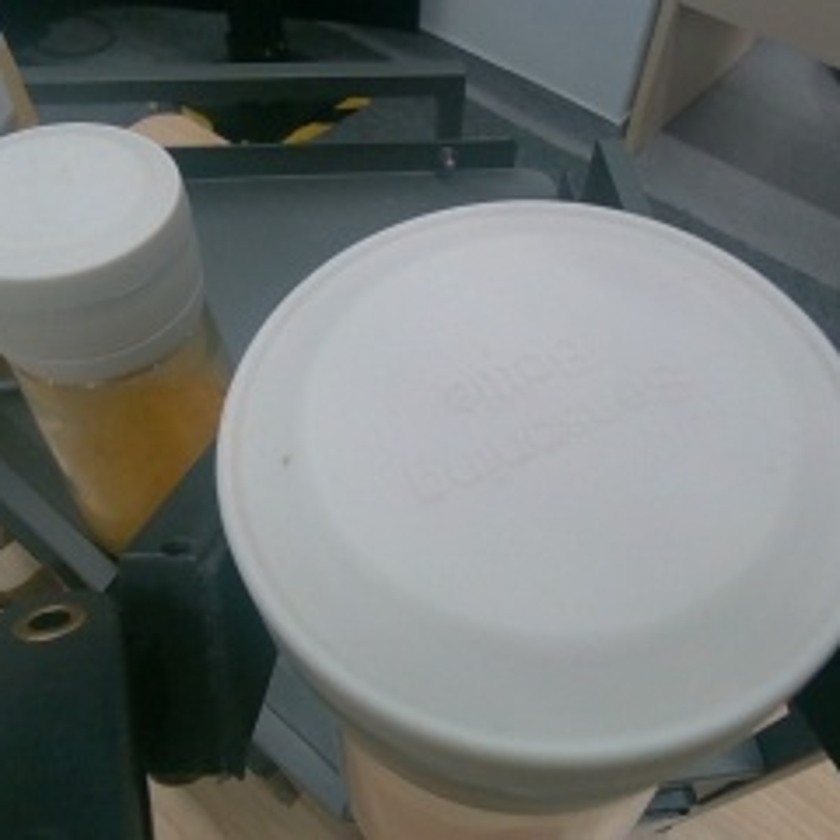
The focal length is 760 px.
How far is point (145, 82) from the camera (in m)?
0.327
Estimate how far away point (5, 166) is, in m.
0.174
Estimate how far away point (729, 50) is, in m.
1.892
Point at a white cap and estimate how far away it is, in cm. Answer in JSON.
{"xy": [61, 236], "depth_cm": 16.3}
